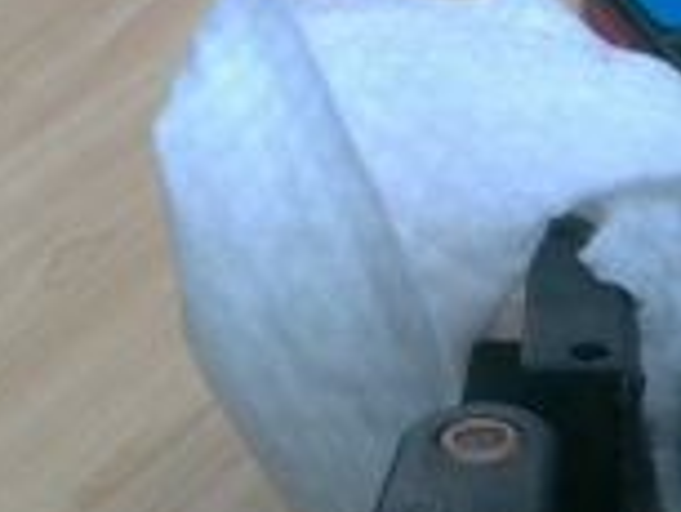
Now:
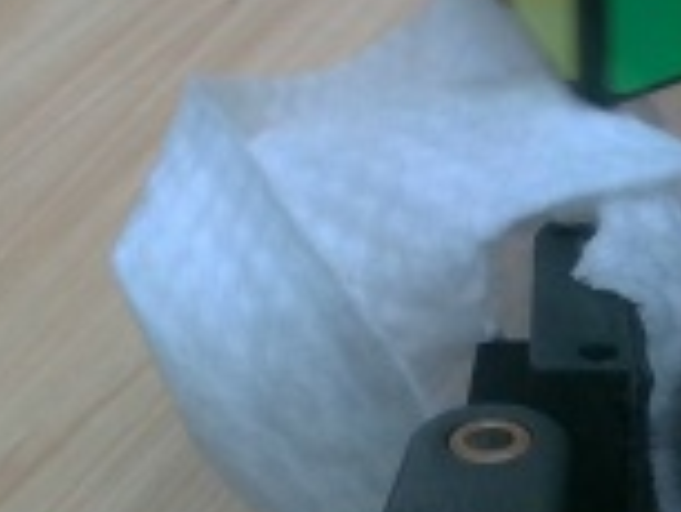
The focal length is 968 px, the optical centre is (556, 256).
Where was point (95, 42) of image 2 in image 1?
hidden
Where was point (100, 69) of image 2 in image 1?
hidden
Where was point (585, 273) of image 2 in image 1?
moved
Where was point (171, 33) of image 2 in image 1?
hidden
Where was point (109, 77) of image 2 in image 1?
hidden
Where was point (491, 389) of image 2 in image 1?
on the gripper
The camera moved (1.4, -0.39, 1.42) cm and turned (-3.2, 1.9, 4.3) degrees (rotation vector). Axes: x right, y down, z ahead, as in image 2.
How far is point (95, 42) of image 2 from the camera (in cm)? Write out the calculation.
Match in image 1: hidden, so can't triangulate
Depth: about 26.3 cm
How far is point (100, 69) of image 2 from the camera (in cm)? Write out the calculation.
Match in image 1: hidden, so can't triangulate
Depth: about 25.7 cm
